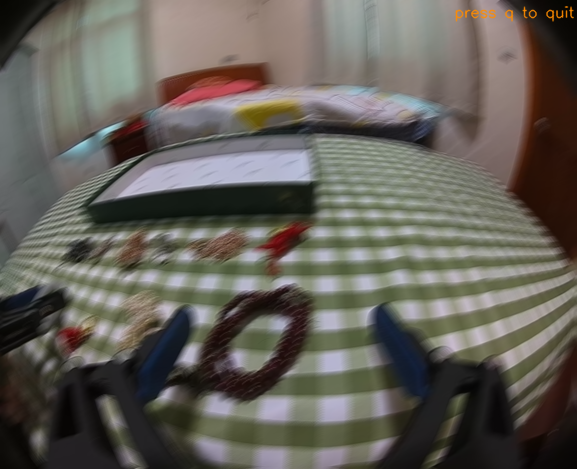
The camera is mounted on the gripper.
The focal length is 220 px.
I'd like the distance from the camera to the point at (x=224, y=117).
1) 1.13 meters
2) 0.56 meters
2) 0.56 meters

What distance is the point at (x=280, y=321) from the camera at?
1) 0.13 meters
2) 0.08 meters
1) 0.13 meters

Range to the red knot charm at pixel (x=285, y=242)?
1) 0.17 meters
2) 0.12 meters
1) 0.17 meters

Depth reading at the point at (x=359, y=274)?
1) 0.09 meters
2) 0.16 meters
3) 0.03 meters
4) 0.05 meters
2) 0.16 meters

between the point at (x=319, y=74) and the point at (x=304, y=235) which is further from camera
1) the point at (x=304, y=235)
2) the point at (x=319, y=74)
2) the point at (x=319, y=74)

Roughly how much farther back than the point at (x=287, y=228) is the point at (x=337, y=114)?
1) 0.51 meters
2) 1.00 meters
1) 0.51 meters

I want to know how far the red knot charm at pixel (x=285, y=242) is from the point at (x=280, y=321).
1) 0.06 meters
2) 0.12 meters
1) 0.06 meters

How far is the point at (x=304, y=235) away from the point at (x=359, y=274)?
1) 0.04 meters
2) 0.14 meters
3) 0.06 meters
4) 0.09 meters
3) 0.06 meters

